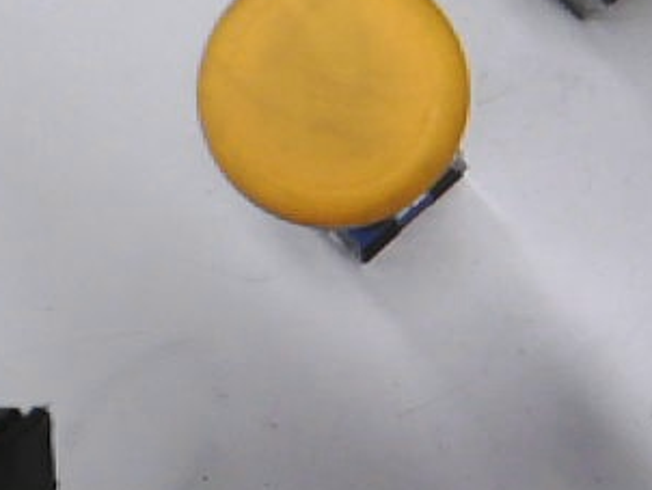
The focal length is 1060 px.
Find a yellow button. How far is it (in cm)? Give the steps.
Position in the image: (333, 83)
Edges: (199, 91), (467, 91)
Apparent span = 467 - 199 = 268 px
Real span ≈ 3.7 cm
Distance from the camera = focal length · real span / apparent span = 1060 · 3.7 / 268 = 14.6 cm
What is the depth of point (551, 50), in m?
0.219
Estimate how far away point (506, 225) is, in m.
0.216
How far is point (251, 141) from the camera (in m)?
0.143
